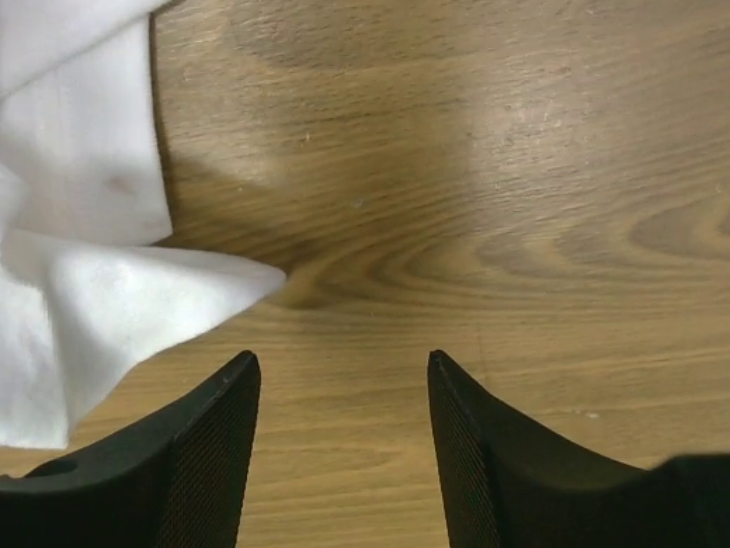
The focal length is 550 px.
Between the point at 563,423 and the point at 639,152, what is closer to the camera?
the point at 639,152

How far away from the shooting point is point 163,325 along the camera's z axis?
133 mm

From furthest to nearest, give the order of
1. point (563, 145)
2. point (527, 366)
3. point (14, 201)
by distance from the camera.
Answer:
1. point (527, 366)
2. point (563, 145)
3. point (14, 201)

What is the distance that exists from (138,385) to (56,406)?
0.055 meters

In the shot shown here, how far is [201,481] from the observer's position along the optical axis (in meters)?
0.095

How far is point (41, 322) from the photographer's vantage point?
123 millimetres

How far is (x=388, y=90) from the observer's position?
0.134 metres

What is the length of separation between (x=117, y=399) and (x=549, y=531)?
0.171m

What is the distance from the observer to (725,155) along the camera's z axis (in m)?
0.139

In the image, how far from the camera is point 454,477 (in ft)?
0.353

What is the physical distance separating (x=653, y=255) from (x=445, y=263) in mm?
58

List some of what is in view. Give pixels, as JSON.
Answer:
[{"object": "white cloth", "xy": [37, 232]}]

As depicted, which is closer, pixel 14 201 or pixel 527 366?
pixel 14 201

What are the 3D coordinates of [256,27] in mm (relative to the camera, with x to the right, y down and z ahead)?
(-25, -57, 129)

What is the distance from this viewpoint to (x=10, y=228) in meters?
0.117

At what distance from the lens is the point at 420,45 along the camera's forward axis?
129mm

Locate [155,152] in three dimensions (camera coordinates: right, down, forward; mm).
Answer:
(-55, -31, 143)
